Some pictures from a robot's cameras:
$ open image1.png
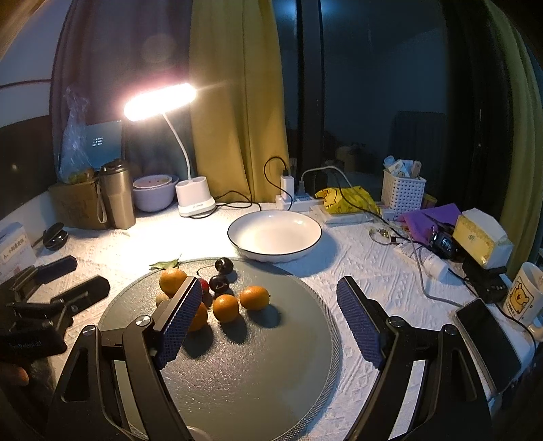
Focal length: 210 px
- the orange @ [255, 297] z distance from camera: 0.238 metres
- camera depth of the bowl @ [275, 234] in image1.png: 0.424 metres
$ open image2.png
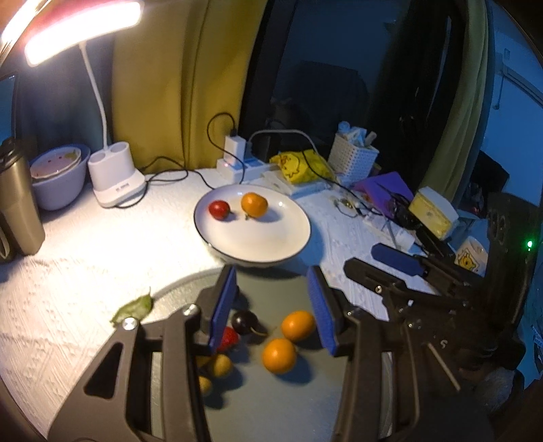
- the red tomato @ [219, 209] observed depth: 0.309 metres
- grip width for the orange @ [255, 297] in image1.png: 0.038 metres
